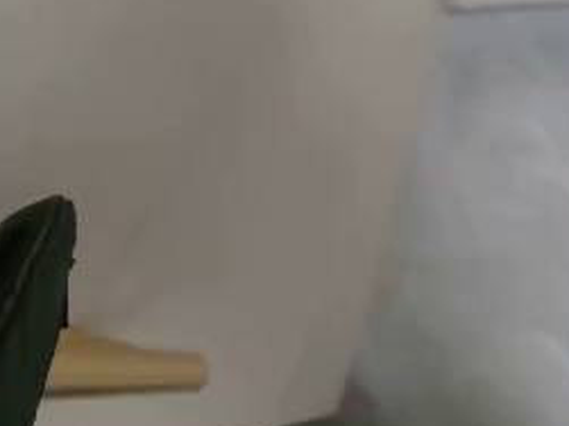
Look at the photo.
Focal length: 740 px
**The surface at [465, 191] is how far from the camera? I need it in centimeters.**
Roughly 79.5 cm.

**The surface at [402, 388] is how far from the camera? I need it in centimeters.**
Roughly 77.3 cm.

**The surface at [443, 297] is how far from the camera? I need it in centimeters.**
Roughly 77.9 cm.

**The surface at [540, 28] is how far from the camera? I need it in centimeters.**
Roughly 80.3 cm.

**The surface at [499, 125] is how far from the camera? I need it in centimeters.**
Roughly 79.7 cm.

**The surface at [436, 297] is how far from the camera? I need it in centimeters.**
Roughly 78.1 cm.

